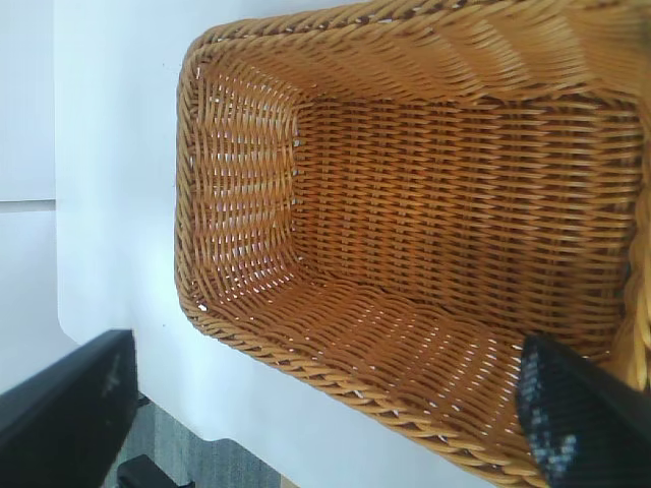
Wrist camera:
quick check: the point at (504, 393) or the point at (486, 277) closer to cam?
The point at (504, 393).
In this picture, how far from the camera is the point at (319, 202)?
35.7 cm.
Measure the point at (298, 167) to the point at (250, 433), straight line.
22.7 cm.
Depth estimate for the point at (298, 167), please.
36.7 cm.
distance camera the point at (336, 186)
34.8 cm.
